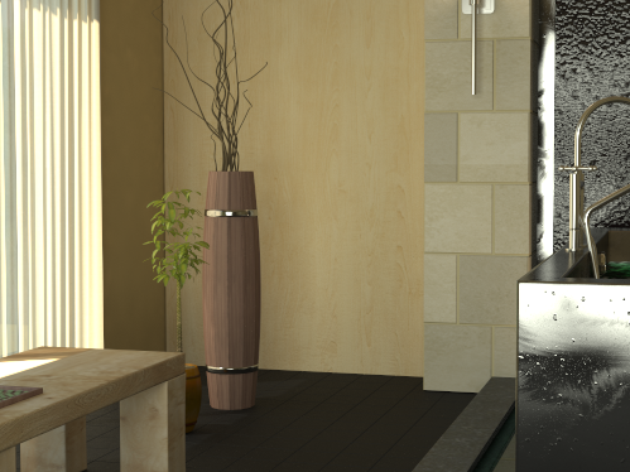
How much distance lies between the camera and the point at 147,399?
352cm

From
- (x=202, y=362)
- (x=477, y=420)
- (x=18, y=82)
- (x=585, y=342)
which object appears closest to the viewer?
(x=585, y=342)

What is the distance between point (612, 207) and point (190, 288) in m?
2.14

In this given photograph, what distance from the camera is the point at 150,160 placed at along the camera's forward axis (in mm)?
5486

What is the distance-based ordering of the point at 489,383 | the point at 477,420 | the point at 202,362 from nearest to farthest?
the point at 477,420
the point at 489,383
the point at 202,362

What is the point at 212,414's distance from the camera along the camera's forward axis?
4.53 meters

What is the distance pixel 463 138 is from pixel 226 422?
1.58 meters

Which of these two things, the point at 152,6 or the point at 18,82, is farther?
the point at 152,6

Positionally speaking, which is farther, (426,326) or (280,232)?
(280,232)

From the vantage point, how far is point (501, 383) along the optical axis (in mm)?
4699

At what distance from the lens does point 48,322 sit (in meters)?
4.55

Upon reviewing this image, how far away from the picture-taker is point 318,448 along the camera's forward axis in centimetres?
396

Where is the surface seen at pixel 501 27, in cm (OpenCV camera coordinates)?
(80, -89, 474)

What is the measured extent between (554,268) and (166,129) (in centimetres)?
325

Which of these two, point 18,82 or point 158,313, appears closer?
point 18,82

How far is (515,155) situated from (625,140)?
464mm

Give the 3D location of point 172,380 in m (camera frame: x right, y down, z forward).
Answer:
(-0.44, 0.45, 3.53)

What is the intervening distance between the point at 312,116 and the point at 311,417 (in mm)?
1577

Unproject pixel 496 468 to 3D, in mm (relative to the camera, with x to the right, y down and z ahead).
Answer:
(592, 758, 3620)

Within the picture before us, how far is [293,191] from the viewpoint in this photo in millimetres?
5421

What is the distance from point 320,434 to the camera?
417cm

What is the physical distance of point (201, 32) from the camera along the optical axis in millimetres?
5516

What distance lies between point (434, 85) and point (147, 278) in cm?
170
